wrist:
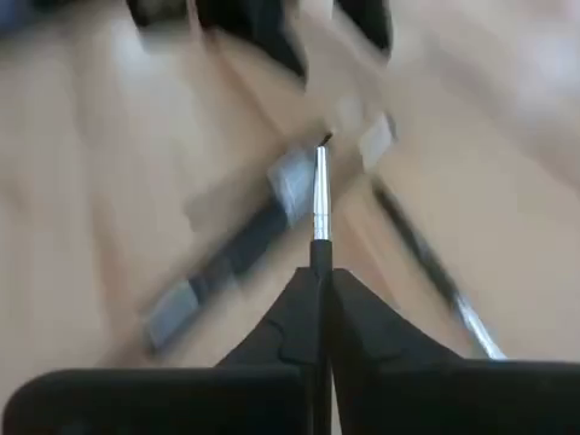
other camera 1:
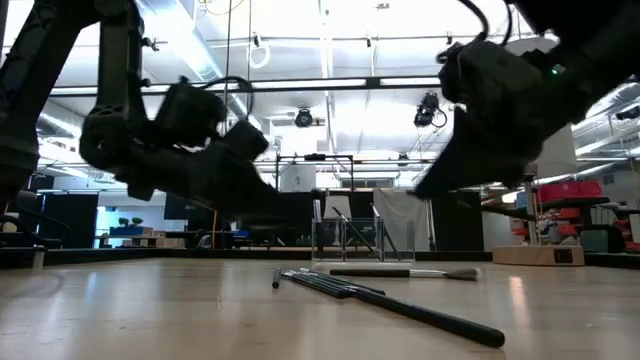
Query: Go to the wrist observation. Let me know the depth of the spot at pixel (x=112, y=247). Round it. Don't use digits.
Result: Twenty-five centimetres
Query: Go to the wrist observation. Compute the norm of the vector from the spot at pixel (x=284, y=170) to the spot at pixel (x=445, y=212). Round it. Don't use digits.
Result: Ten centimetres
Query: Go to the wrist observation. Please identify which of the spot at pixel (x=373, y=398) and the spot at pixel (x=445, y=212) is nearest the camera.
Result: The spot at pixel (x=373, y=398)
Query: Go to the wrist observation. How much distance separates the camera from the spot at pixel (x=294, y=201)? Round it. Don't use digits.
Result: Twenty-four centimetres
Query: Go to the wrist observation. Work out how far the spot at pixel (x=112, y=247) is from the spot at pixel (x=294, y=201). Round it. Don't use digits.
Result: Twelve centimetres
